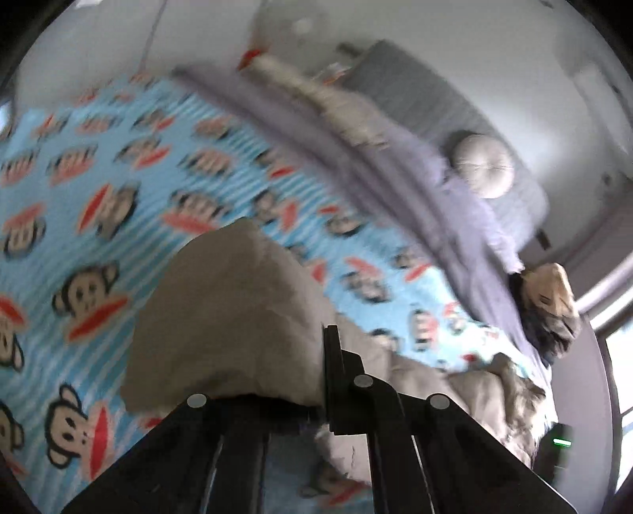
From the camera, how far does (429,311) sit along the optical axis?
35.8cm

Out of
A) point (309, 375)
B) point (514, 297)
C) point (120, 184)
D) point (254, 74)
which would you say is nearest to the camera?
point (309, 375)

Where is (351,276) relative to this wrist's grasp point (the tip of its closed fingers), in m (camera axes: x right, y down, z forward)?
(0.042, -0.024, 0.175)

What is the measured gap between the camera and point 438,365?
31.1 cm

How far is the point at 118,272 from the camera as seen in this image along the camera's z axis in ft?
0.515

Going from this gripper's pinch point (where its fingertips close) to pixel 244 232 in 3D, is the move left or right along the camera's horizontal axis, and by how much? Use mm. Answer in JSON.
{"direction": "left", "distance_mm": 43}

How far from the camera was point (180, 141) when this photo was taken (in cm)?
27.8

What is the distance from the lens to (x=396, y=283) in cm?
34.9

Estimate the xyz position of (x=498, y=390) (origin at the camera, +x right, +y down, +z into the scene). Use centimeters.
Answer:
(30.7, 20.7, 28.9)

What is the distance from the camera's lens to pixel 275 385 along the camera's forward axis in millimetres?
74

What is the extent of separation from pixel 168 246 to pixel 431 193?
78.5 cm

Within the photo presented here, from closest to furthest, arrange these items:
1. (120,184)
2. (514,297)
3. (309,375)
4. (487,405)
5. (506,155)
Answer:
(309,375), (120,184), (487,405), (514,297), (506,155)

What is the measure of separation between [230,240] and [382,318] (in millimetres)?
225

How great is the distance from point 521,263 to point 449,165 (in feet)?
2.815

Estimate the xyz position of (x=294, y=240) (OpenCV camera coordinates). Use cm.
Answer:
(-2.8, -3.4, 29.2)

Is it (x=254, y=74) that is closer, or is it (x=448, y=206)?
(x=254, y=74)

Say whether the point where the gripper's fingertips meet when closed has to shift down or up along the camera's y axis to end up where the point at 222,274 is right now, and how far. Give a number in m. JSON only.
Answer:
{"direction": "up", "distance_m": 0.032}

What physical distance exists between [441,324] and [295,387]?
14.14 inches

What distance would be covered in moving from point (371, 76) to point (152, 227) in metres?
1.414

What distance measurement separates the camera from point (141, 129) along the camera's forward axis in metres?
0.244

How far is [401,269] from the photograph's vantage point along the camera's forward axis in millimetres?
366

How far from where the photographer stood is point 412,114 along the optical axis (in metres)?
1.089

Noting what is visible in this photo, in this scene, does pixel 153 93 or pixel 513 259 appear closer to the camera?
pixel 153 93

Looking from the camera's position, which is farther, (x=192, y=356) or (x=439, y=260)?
(x=439, y=260)

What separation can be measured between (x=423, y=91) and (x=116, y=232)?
1.502 metres

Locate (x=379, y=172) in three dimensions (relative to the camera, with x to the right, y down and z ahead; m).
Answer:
(0.134, -0.211, 0.495)

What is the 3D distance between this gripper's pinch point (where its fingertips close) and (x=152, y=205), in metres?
0.216
